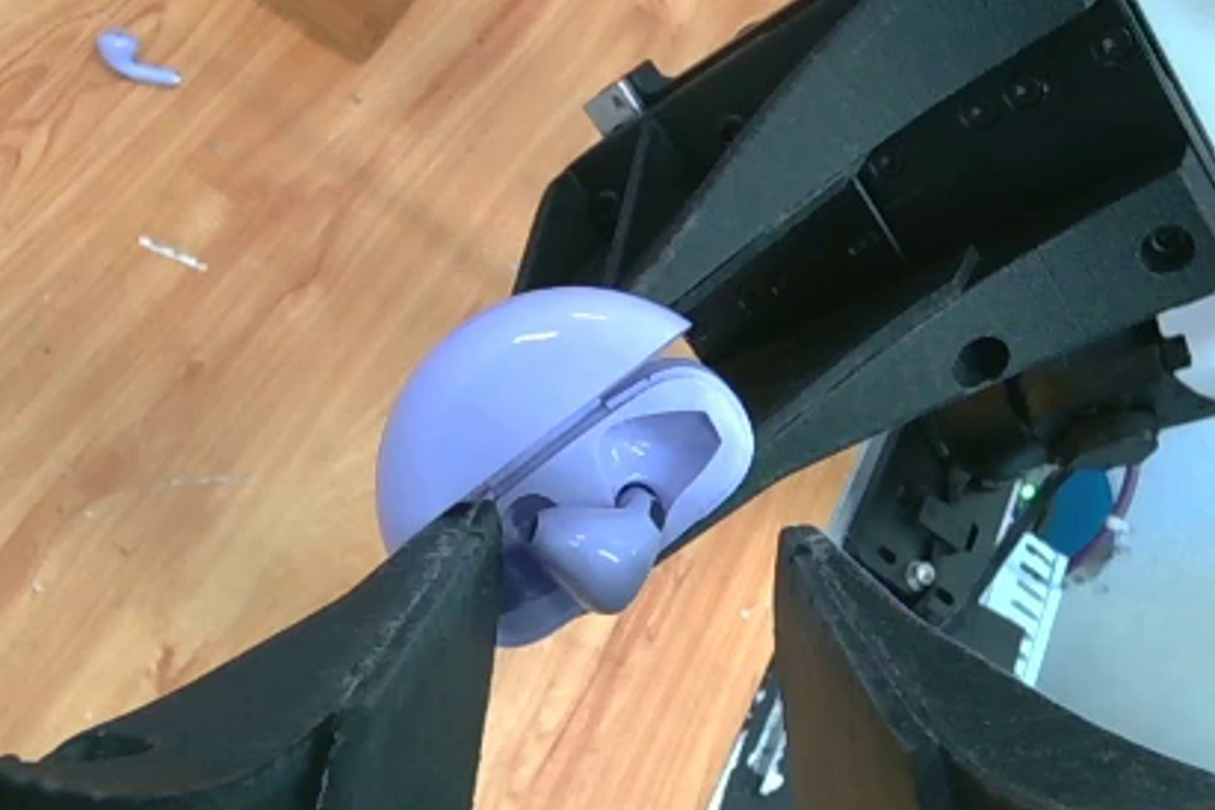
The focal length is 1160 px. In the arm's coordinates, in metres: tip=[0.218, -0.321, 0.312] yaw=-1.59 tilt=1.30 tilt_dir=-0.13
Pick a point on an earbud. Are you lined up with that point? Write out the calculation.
Earbud: pixel (595, 548)
Spot straight below the gripper: (624, 532)
Error right in the picture ≈ -0.005 m
Error up in the picture ≈ -0.003 m
Picture right, in the arm's axes = (cos(yaw), sin(yaw)) = (cos(-1.59), sin(-1.59)) = (-0.019, -1.000)
Picture up, in the arm's axes = (-sin(yaw), cos(yaw)) = (1.000, -0.019)
Move = error right × picture right + error up × picture up = -0.005 × (-0.019, -1.000) + (-0.003) × (1.000, -0.019) = (-0.003, 0.005) m
New position = tip + move = (0.218, -0.321) + (-0.003, 0.005) = (0.215, -0.316) m
Length of the move = √((-0.003)² + 0.005²) = 0.006 m
Lined up (within 0.02 m)? 0.006 < 0.02, so yes
